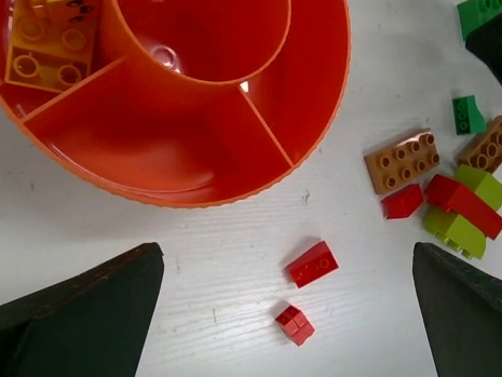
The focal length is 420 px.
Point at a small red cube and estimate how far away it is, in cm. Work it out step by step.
Pixel: (296, 326)
Opposite edges: (282, 312), (307, 337)
Size in pixels = sqrt((307 - 282)^2 + (337 - 312)^2) = 35 px
Real size: about 2.4 cm
Depth = focal length * real size / size in pixels = 420 * 2.4 / 35 = 28.8 cm
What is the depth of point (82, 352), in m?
0.098
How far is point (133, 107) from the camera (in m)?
0.208
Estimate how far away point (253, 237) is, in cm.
28.2
